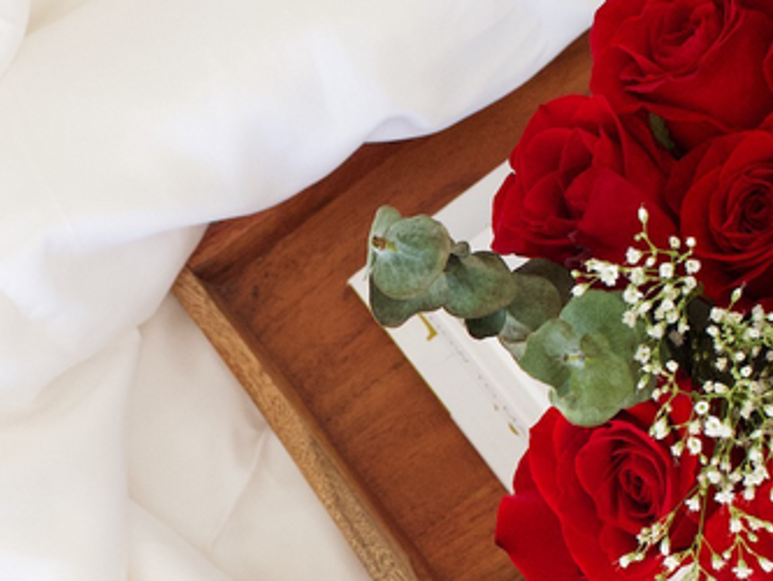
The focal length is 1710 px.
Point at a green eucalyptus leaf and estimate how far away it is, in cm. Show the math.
Position in the image: (586, 359)
Opposite edges: (581, 296), (593, 424)
Span in pixels = sqrt((593 - 581)**2 + (424 - 296)**2) = 129 px
Physical span ~ 4.3 cm
Distance = focal length * physical span / span in pixels = 1710 * 4.3 / 129 = 57.0 cm
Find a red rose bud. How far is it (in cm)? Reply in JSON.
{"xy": [760, 198], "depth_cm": 58.1}
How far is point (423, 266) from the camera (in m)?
0.582
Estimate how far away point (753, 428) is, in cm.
59.8
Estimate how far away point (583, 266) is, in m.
0.650
